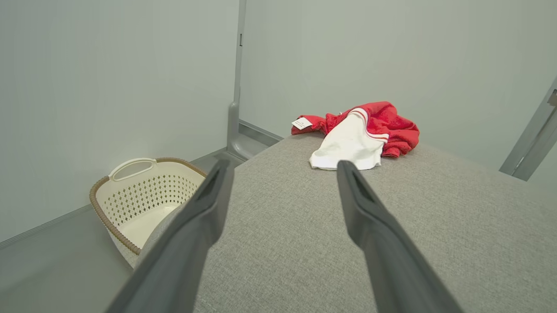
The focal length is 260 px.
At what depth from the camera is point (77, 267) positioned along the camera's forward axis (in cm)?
56.2

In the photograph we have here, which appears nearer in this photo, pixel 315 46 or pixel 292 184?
pixel 292 184

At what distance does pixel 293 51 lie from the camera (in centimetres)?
93.0

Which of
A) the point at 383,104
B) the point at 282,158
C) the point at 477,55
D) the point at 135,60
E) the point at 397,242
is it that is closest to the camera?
the point at 397,242

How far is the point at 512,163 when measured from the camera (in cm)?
68.9

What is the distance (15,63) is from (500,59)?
40.85 inches

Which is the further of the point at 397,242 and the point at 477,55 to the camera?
the point at 477,55

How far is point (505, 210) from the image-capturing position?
1.098 feet

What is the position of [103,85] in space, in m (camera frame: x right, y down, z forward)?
(-0.375, -0.154, 0.540)

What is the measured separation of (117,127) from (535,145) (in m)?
1.051

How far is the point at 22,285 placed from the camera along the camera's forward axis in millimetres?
505

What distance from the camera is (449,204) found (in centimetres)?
32.9

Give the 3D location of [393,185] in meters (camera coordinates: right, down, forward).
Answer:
(0.158, 0.040, 0.352)

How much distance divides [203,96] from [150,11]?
0.259m

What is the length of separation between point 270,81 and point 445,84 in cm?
59.6

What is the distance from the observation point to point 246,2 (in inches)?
37.85

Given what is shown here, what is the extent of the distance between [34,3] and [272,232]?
1.774ft

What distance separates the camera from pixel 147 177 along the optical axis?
68.8cm

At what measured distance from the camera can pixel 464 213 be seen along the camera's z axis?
31.8 centimetres

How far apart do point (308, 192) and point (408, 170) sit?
0.586ft

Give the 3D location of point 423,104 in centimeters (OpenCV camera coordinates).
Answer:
(43.3, -15.5, 76.1)

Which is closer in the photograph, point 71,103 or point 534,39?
point 71,103

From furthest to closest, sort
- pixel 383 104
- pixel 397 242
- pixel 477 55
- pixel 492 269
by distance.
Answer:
pixel 477 55, pixel 383 104, pixel 492 269, pixel 397 242
